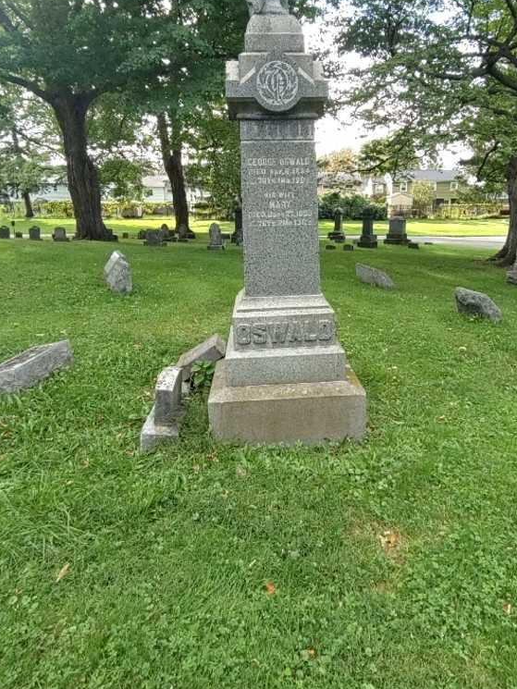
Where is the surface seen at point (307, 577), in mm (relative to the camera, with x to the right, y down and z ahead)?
(298, 1306, 2628)

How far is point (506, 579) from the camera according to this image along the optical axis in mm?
2511

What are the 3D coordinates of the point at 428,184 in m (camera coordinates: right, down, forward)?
(23.31, -21.97, 54.82)

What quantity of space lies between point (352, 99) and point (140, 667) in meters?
13.0

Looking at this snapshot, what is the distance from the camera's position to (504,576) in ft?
8.29

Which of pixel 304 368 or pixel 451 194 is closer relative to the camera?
pixel 304 368

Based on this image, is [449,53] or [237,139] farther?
[237,139]

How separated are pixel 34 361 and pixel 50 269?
6746 millimetres

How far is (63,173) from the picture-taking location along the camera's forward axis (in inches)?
1276

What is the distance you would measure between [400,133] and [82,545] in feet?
40.6

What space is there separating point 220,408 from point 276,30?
333 cm

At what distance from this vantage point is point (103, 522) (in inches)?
123

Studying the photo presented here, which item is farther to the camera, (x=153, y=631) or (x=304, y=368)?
(x=304, y=368)

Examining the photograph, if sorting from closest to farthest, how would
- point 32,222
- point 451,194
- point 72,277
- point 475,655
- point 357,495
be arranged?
point 475,655, point 357,495, point 72,277, point 32,222, point 451,194

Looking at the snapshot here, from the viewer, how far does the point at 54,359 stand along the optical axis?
512 cm

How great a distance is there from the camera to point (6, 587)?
270 cm

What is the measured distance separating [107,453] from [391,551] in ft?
7.61

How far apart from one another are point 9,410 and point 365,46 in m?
14.0

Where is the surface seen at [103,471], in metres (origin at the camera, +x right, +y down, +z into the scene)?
(-1.16, 0.93, 3.58)

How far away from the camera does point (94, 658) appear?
7.52ft

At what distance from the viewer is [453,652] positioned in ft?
7.18

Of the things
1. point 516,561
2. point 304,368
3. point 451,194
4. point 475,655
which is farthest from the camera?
point 451,194

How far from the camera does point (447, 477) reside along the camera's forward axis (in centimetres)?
335
